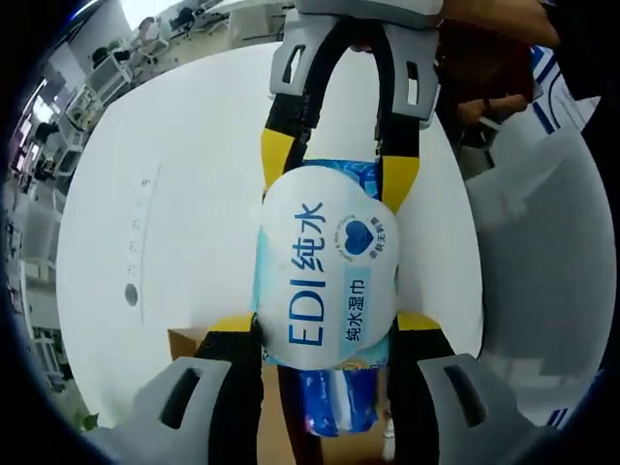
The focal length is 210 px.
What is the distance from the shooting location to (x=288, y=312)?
0.312ft

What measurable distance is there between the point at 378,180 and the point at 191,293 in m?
0.28

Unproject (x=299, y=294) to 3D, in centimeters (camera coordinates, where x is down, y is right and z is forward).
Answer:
(3.4, -0.9, 9.6)

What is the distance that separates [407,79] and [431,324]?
0.411 ft

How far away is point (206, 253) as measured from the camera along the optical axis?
25.6 cm

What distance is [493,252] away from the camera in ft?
0.80

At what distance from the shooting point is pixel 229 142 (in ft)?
1.01

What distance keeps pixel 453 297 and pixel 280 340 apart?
27.3 cm

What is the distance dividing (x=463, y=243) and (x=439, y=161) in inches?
5.88

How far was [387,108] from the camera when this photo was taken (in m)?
0.09

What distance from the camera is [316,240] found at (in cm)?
10.1

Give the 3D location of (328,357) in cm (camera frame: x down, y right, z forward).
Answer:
(6.9, 0.5, 9.0)

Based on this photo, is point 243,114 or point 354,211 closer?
point 354,211

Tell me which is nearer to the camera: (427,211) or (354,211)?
(354,211)

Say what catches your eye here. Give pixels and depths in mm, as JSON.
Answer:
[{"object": "box", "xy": [186, 342], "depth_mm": 193}]

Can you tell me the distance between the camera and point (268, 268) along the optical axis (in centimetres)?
10.2

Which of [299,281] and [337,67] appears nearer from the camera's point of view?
[299,281]

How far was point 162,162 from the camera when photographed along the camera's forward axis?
0.984 feet
